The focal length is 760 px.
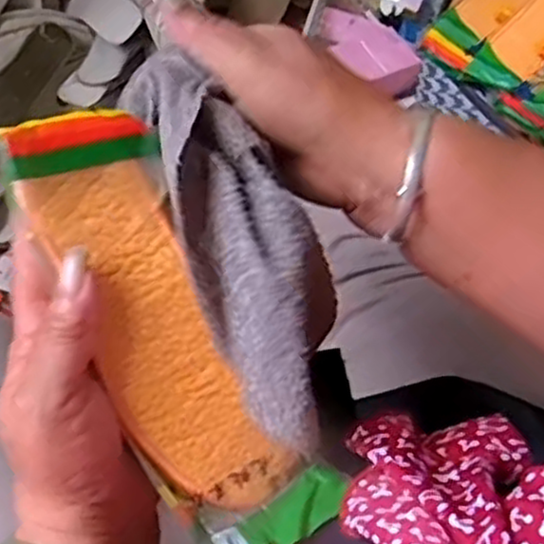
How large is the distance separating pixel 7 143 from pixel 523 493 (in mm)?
227

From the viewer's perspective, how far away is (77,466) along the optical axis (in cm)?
28.9

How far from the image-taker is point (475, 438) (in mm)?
355

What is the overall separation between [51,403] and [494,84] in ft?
1.577

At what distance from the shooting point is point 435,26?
2.182ft

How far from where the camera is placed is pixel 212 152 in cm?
32.1

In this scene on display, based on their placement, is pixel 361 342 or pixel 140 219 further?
pixel 361 342

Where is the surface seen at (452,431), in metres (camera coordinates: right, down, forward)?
(0.084, 0.074, 0.363)

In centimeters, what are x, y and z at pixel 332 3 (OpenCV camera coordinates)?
(8.0, -35.6, 99.8)

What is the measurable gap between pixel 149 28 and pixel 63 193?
26.17 inches

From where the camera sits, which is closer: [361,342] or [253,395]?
[253,395]

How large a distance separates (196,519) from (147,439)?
39mm

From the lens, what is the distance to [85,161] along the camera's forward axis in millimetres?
305

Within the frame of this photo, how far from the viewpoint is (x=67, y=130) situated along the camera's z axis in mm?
299

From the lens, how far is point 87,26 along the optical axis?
0.951 metres

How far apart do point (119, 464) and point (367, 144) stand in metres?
0.165

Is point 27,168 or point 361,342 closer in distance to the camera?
point 27,168

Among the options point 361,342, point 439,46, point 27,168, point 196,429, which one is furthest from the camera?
point 439,46

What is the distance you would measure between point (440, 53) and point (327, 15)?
1.223ft

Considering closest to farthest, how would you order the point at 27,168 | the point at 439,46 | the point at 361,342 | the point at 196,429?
the point at 27,168
the point at 196,429
the point at 361,342
the point at 439,46

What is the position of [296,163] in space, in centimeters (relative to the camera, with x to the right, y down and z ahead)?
(1.1, -4.9, 33.9)

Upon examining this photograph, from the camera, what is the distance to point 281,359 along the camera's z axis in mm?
307

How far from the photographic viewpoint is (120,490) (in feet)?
0.998
